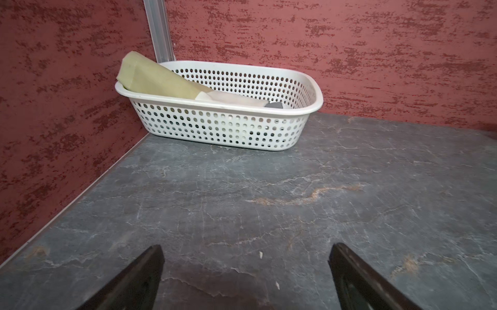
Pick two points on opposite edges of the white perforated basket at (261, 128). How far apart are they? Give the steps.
Real size ≈ 28.8 cm
Opposite edges: (119, 93), (310, 113)
Size in pixels = √((310 - 119)² + (113 - 93)²) = 192 px
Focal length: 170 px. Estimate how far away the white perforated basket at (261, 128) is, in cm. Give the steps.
Depth = focal length · real size / size in pixels = 170 · 28.8 / 192 = 25.5 cm
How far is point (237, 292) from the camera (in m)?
0.157
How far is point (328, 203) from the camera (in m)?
0.236
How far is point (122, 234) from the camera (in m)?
0.191
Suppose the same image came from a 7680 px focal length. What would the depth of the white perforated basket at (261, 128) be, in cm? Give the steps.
Depth = focal length · real size / size in pixels = 7680 · 28.8 / 192 = 1152.0 cm
